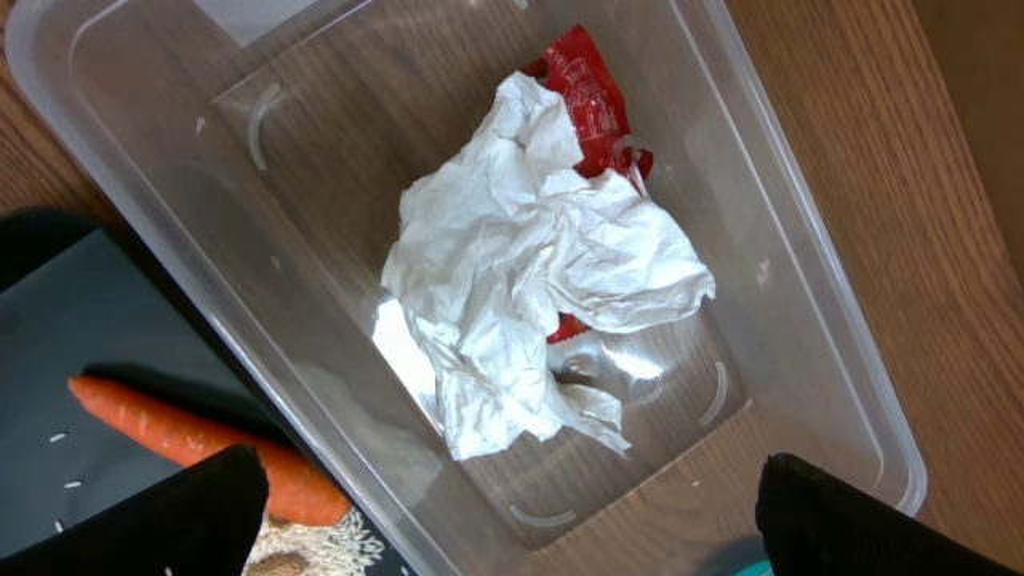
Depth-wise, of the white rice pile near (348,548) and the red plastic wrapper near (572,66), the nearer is the red plastic wrapper.
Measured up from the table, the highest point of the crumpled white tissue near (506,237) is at 6cm.
